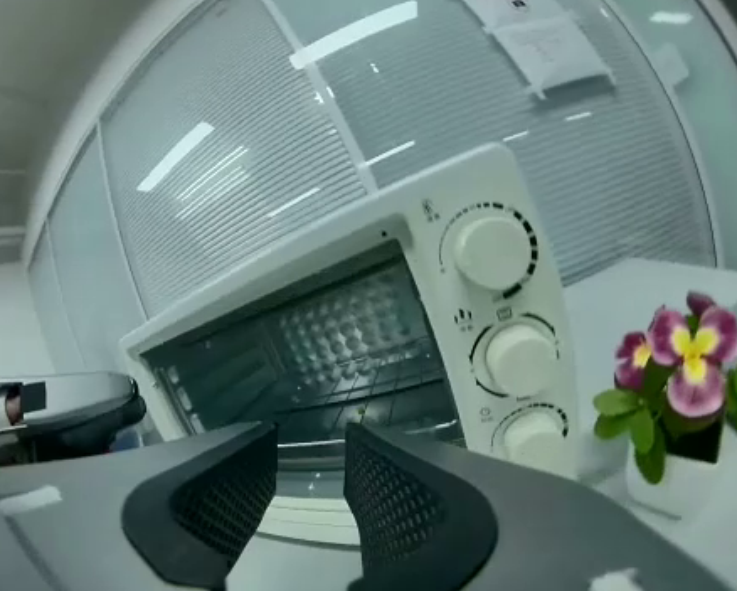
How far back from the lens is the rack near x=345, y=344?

42.4 centimetres.

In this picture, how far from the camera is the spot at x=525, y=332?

12.8 centimetres.

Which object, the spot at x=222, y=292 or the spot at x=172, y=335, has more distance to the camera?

The spot at x=172, y=335.

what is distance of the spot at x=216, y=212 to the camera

72.1 centimetres.

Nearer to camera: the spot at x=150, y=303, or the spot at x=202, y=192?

The spot at x=202, y=192.

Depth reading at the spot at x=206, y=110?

66.5 centimetres.

